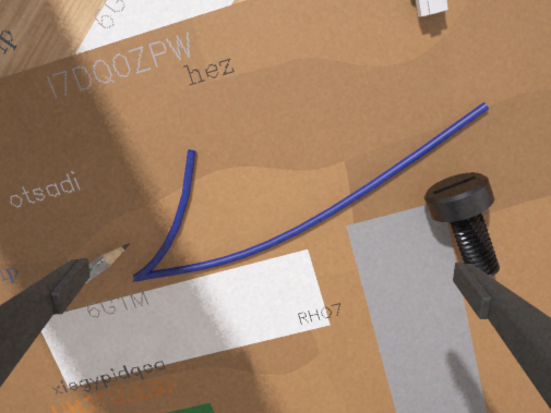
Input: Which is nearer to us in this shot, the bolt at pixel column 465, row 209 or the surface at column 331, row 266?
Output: bolt at pixel column 465, row 209
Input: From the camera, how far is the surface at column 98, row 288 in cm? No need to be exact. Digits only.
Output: 29
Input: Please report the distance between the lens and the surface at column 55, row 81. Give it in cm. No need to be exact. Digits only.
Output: 25
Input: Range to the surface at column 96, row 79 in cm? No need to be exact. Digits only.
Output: 25
